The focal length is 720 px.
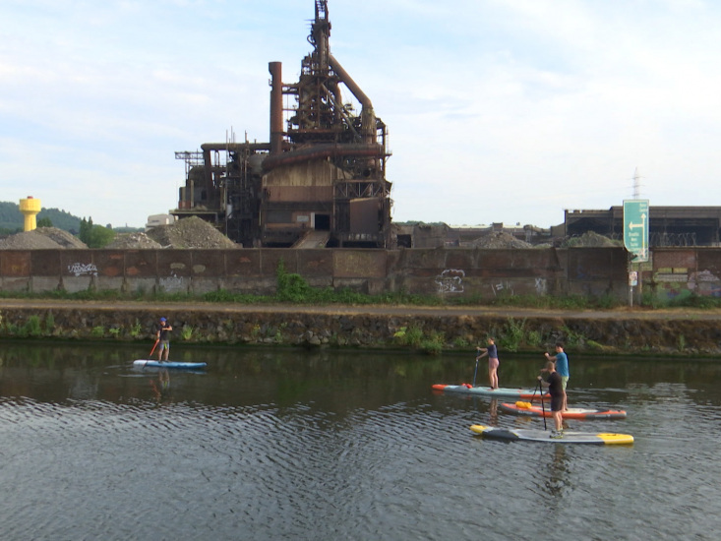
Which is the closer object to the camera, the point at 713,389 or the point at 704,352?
the point at 713,389

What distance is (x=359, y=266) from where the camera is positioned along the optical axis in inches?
1475

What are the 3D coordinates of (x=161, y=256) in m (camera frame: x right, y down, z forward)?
(-10.67, -0.77, 38.34)

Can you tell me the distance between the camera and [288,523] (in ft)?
43.9

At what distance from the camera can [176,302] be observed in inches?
1468

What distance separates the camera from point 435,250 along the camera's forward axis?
121ft

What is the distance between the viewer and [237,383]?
83.0 ft

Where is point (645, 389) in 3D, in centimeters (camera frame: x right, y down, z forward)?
(965, 401, 2431)

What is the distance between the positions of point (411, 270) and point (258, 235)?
31.9 m

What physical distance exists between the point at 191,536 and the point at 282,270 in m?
25.3

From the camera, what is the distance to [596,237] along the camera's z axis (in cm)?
6614

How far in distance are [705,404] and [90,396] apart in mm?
19375

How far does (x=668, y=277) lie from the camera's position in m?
35.1

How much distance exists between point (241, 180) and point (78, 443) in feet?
180

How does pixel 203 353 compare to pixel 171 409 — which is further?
pixel 203 353

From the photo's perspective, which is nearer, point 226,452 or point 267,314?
point 226,452

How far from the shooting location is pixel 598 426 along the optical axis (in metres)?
19.9

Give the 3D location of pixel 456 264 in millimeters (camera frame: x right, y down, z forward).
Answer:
(4924, -328, 36639)

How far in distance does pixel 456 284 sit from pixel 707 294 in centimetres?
1200

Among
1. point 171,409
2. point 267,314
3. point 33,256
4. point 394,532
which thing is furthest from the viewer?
point 33,256

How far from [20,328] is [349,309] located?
1586cm

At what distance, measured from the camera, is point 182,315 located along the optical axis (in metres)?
33.5

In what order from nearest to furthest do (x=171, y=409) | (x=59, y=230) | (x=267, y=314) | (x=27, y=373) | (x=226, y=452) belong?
(x=226, y=452)
(x=171, y=409)
(x=27, y=373)
(x=267, y=314)
(x=59, y=230)
